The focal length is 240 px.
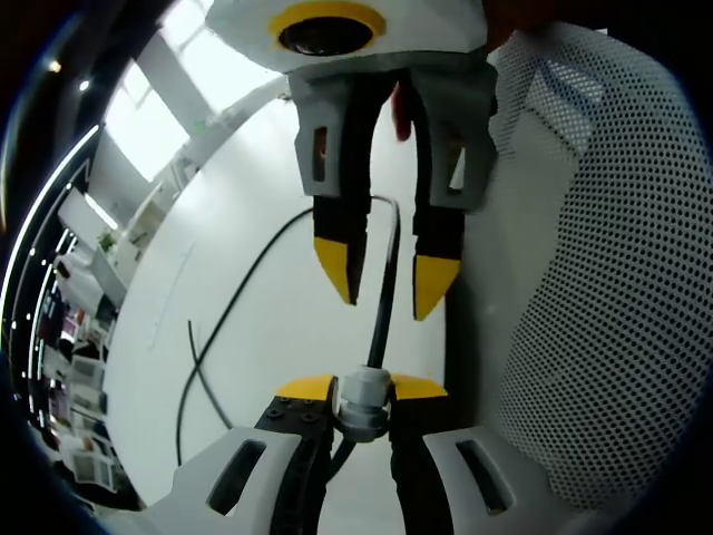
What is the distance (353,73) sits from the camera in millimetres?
68

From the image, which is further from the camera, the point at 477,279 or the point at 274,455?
the point at 477,279

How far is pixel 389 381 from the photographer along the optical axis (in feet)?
0.294

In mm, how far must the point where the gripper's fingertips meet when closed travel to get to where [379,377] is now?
33

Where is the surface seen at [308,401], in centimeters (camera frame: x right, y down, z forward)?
(-2.0, 5.0, 7.9)

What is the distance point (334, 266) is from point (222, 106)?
2913 mm

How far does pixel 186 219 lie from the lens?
65.9 centimetres

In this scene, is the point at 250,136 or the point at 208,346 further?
the point at 250,136

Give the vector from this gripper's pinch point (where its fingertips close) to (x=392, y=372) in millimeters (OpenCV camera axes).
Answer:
(25, 33, 80)

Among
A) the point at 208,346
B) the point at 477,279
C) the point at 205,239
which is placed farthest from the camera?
the point at 205,239

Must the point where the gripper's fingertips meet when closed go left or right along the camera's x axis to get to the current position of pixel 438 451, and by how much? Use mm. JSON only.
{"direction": "right", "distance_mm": 18}

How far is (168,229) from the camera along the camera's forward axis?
2.413 ft

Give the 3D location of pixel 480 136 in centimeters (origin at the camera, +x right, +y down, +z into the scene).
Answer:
(4.4, -4.9, 6.8)

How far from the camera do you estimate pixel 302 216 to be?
0.366 m

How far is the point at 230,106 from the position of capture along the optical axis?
181.6 centimetres

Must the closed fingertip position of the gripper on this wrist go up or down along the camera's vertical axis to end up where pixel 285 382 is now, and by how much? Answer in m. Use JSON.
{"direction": "down", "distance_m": 0.062}

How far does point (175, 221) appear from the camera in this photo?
73.7cm

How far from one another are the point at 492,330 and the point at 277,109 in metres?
1.517

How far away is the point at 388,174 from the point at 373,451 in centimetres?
36.2

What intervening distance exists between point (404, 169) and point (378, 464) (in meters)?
0.377

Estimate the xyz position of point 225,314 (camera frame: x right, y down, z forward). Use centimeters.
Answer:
(-20.6, 6.7, 31.4)

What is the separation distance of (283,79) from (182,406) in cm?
254.4

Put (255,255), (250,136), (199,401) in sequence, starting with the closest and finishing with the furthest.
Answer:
(199,401) → (255,255) → (250,136)

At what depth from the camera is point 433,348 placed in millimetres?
195

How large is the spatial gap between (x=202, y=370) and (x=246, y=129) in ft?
4.567

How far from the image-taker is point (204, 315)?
13.17 inches

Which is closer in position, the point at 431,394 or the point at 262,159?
the point at 431,394
